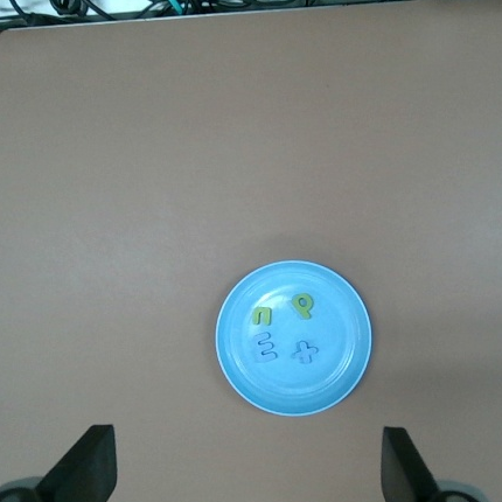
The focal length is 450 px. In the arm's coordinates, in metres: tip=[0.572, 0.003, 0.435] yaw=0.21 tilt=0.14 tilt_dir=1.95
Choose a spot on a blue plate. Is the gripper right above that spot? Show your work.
Blue plate: at (292, 326)
Where the gripper would land: (278, 344)
Gap right in the picture: about 0.019 m
Gap up in the picture: about 0.023 m
Picture right, in the arm's axes = (cos(yaw), sin(yaw)) = (cos(0.21), sin(0.21)) = (0.978, 0.208)
Picture up, in the arm's axes = (-sin(yaw), cos(yaw)) = (-0.208, 0.978)
Move = gap right * picture right + gap up * picture up = 0.019 * (0.978, 0.208) + 0.023 * (-0.208, 0.978) = (0.014, 0.026) m
Target = tip + move = (0.572, 0.003) + (0.014, 0.026) = (0.586, 0.029) m
Length of the move = sqrt(0.014^2 + 0.026^2) = 0.030 m
Lined up (within 0.02 m)? 0.030 >= 0.02, so no
